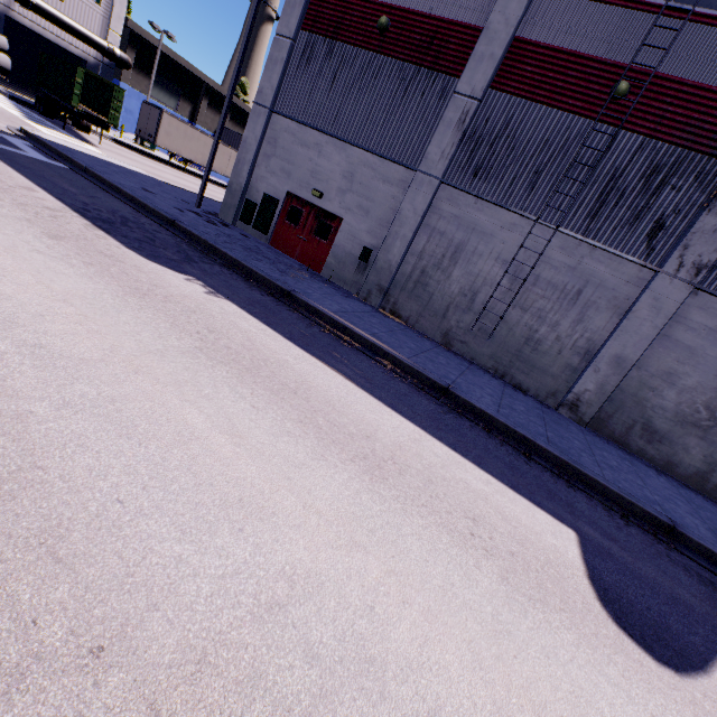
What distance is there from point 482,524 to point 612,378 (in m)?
8.84

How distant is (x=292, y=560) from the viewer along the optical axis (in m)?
2.99

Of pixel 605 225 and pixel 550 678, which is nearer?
pixel 550 678

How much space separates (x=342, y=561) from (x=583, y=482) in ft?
21.3

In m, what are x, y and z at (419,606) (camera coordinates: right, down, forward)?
(0.53, 2.17, 3.14)

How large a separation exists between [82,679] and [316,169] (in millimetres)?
15522

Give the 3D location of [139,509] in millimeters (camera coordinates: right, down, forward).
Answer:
(-1706, 1174, 2793)

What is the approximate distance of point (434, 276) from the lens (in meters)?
12.9

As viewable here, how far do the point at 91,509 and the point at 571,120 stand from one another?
14.2 metres

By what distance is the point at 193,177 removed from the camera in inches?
1323

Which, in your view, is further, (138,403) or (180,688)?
(138,403)

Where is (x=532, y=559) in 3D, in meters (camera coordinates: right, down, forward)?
(2.17, 2.50, 4.46)

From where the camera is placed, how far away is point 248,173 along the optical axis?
15.5 meters

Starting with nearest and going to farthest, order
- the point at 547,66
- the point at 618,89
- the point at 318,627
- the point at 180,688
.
1. the point at 180,688
2. the point at 318,627
3. the point at 618,89
4. the point at 547,66

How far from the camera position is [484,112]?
1162 cm

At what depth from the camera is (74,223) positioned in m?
7.93

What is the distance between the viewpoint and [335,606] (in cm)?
280

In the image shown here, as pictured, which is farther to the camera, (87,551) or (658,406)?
(658,406)

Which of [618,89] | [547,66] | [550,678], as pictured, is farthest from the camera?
[547,66]

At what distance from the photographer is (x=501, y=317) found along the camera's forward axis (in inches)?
467

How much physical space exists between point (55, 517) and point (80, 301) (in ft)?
12.3

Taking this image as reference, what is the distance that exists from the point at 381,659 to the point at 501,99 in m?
14.3

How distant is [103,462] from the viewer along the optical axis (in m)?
3.02
